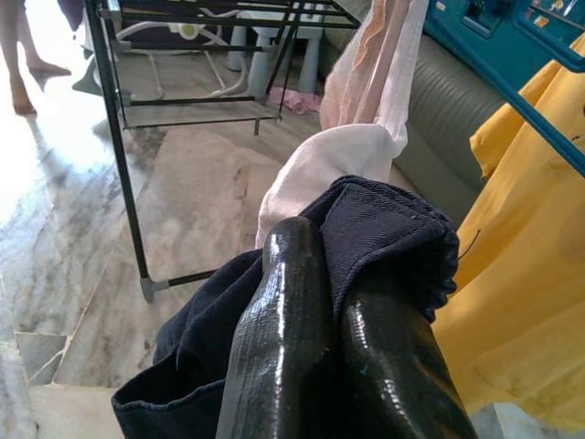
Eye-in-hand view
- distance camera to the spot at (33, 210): 96.8 cm
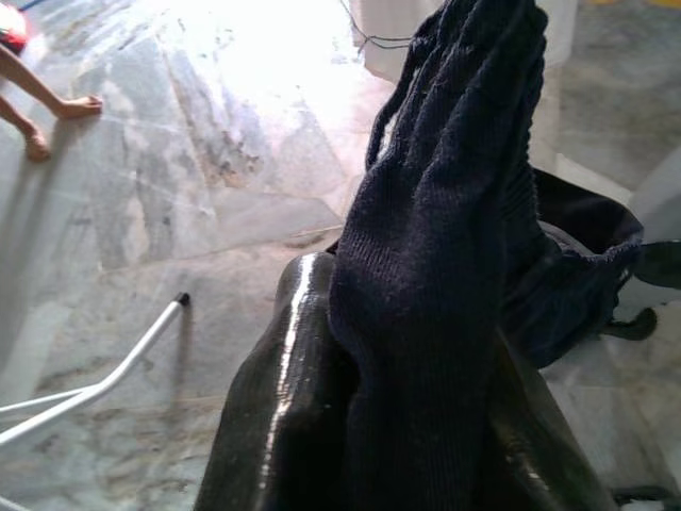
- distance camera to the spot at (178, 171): 109.3 cm
